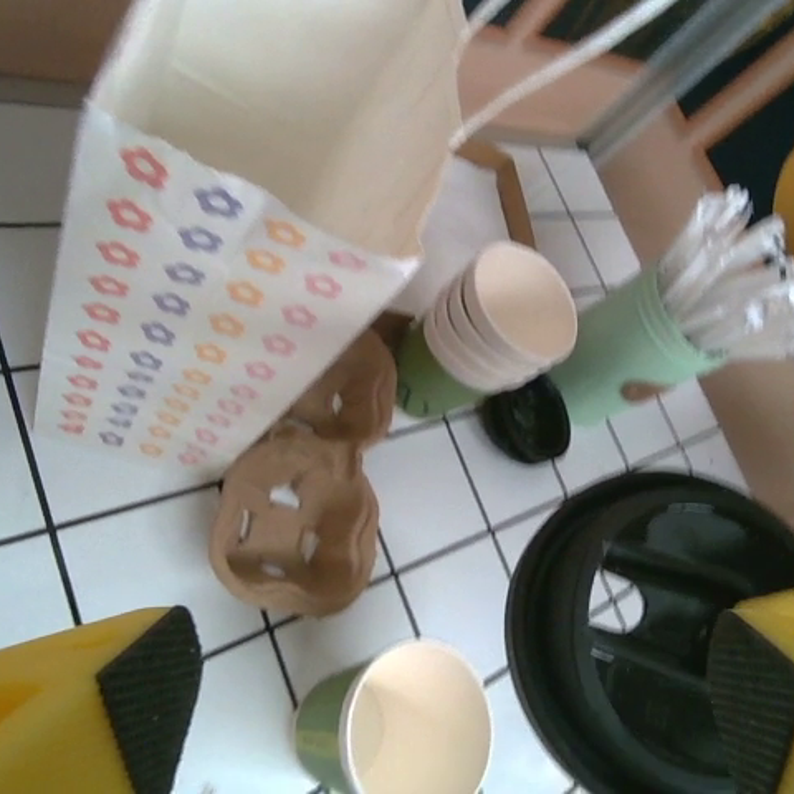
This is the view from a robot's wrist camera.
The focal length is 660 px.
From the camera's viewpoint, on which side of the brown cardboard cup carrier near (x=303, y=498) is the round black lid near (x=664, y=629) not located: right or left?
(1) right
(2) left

2

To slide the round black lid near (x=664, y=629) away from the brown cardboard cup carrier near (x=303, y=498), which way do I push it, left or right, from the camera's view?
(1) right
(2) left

1

